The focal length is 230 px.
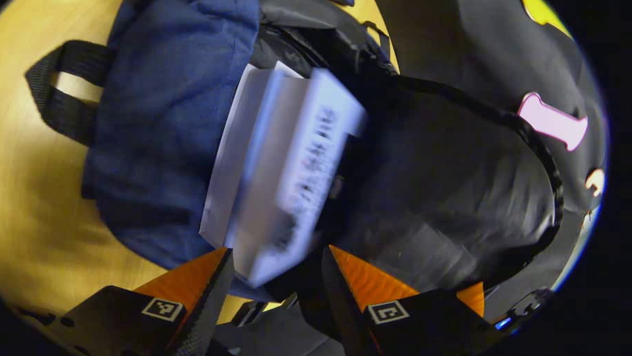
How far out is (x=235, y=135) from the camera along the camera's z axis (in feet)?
0.512

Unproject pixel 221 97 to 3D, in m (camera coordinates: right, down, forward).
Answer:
(-0.068, -0.067, 0.140)

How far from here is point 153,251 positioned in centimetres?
13.5

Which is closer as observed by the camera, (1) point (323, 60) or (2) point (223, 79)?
(2) point (223, 79)

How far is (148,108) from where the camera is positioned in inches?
3.85

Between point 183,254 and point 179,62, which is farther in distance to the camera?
point 183,254

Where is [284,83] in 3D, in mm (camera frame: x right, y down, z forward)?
(-20, -75, 139)

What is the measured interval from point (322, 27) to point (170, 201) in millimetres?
205

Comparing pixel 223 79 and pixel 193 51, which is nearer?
pixel 193 51

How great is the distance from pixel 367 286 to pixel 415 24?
51.4 cm

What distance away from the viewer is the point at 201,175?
0.158 m

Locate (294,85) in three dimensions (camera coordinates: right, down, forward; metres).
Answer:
(-0.013, -0.070, 0.134)

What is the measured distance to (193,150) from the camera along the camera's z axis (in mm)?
142

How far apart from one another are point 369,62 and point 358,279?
196mm

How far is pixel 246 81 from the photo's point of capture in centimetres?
15.3

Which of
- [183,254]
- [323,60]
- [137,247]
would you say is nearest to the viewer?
[137,247]

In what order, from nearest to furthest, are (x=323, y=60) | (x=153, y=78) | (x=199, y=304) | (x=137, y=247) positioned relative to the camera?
1. (x=199, y=304)
2. (x=153, y=78)
3. (x=137, y=247)
4. (x=323, y=60)

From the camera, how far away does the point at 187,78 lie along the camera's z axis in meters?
0.109

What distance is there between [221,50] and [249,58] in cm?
2.8

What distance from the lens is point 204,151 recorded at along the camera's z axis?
150 millimetres

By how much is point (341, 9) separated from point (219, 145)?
0.177 metres

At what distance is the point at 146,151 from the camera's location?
0.361 feet

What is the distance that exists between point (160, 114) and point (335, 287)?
15.2 centimetres
